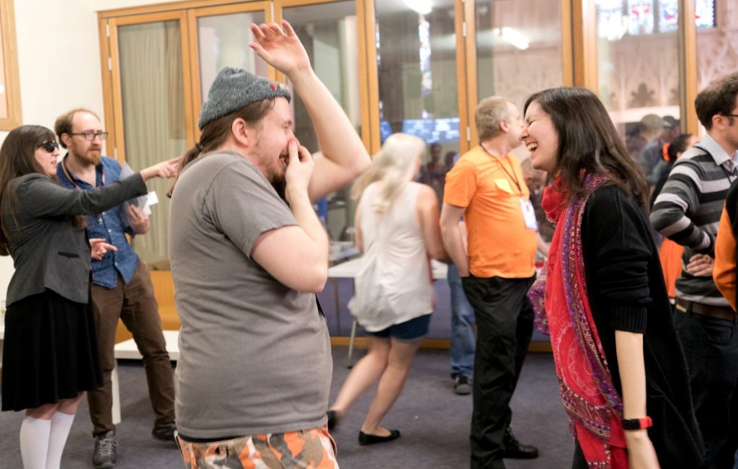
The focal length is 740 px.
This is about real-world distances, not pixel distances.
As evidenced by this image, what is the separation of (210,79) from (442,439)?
12.4 feet

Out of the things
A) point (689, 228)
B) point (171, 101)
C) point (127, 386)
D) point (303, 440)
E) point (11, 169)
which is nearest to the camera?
point (303, 440)

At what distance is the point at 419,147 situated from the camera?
3.42 meters

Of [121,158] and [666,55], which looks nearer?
[666,55]

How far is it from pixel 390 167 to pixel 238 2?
125 inches

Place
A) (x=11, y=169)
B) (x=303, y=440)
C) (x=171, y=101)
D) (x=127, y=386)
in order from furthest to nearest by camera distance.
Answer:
(x=171, y=101) → (x=127, y=386) → (x=11, y=169) → (x=303, y=440)

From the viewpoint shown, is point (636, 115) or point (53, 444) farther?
point (636, 115)

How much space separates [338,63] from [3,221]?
3.31 meters

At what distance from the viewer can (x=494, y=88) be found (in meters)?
5.42

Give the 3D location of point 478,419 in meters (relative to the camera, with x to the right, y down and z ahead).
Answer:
(0.45, 0.77, 3.07)

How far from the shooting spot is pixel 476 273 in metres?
3.12

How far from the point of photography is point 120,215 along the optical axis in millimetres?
3582

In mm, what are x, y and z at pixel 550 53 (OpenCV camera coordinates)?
(1306, -1301, 5293)

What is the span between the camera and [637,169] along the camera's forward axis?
5.73ft

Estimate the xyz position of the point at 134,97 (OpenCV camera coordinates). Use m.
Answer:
(-1.99, -1.16, 6.26)

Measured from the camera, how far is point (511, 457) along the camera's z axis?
11.0 ft

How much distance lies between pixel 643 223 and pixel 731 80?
110 cm

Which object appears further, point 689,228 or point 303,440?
point 689,228

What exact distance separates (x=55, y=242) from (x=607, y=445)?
7.38 ft

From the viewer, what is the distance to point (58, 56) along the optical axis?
5.70 m

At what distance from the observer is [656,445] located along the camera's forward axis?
64.1 inches

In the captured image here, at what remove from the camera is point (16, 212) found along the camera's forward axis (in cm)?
290

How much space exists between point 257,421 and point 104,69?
556 centimetres
